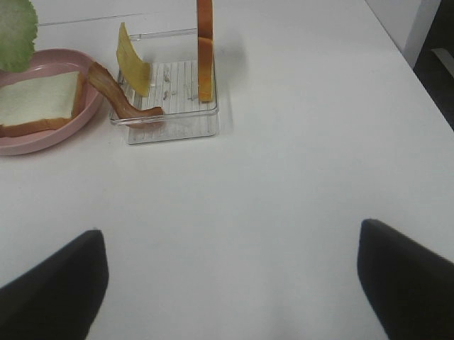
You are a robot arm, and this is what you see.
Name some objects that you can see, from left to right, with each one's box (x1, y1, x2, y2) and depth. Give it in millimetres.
1. pink plate: [0, 49, 102, 155], 572 mm
2. white bread slice: [0, 72, 84, 137], 488 mm
3. green lettuce leaf: [0, 0, 38, 72], 417 mm
4. clear plastic tray: [109, 29, 219, 144], 570 mm
5. yellow cheese slice: [116, 22, 150, 96], 523 mm
6. yellow cheese slice: [197, 0, 214, 101], 423 mm
7. white bread slice: [197, 0, 214, 40], 423 mm
8. white bread slice: [198, 37, 214, 102], 436 mm

